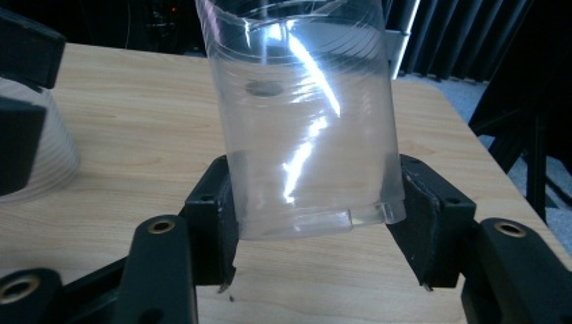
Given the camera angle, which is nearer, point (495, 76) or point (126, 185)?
point (126, 185)

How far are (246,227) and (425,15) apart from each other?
7.246 feet

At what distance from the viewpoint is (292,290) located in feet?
0.558

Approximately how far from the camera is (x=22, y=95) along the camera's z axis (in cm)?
17.8

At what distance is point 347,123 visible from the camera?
76mm

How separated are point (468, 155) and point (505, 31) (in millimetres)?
2128

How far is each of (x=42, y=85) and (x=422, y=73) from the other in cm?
229.4

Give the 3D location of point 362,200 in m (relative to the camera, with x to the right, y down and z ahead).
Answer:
(0.020, 0.010, 0.077)

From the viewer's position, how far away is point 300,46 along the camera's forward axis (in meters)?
0.073

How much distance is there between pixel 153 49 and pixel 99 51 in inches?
51.65

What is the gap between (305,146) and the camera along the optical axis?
0.075 m

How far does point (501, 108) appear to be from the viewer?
3.792 feet

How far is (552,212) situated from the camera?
3.504 ft

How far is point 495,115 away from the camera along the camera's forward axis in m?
1.170

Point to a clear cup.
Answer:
[304, 122]

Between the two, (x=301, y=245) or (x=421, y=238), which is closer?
(x=421, y=238)

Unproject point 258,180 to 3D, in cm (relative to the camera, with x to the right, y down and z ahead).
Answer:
(-0.7, 0.5, 7.7)

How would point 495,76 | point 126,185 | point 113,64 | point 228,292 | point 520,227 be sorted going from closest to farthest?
point 520,227
point 228,292
point 126,185
point 113,64
point 495,76
